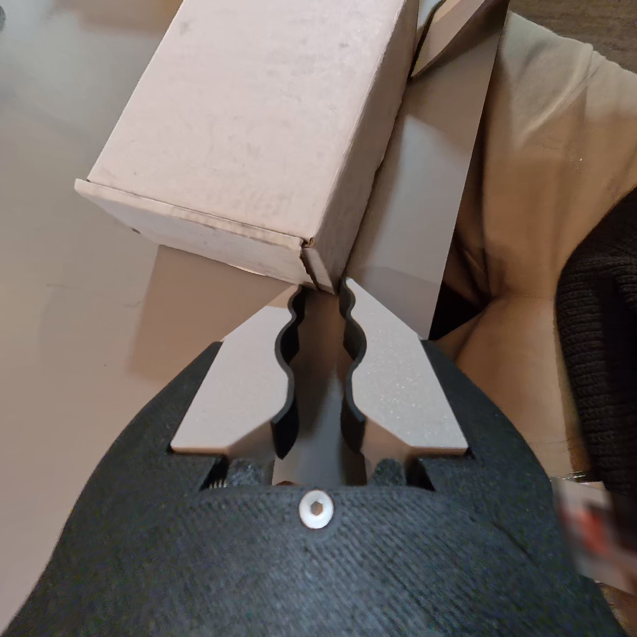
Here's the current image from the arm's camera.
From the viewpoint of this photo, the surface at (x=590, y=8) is 99.6 cm away.
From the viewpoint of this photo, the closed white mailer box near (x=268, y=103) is 11.6 cm away.
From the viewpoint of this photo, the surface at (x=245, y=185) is 10.9 cm away.
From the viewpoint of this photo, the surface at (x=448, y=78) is 17.3 cm away.
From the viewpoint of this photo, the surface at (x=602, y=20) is 98.1 cm away.
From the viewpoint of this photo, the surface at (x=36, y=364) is 16.5 cm away.
